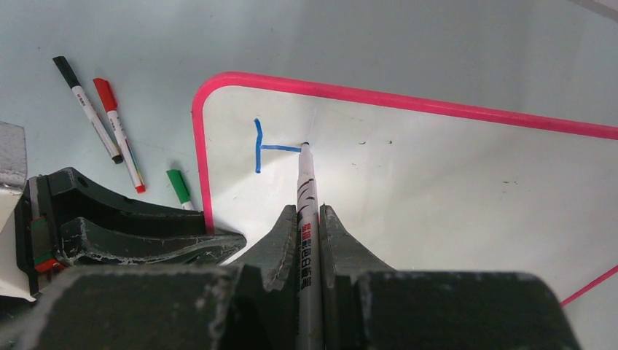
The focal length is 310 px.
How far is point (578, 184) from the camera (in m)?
0.206
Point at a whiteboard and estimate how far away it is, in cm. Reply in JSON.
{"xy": [466, 187], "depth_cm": 21.0}
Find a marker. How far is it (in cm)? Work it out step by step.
Location: (60, 62)
Endpoints: (57, 56), (120, 162)
Size in pixels = √((120 - 57)² + (162 - 56)²) = 123 px
Physical size ≈ 14.2 cm
Depth = focal length × physical size / size in pixels = 310 × 14.2 / 123 = 35.8 cm
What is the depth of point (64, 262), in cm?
14.2
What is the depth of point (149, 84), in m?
0.373
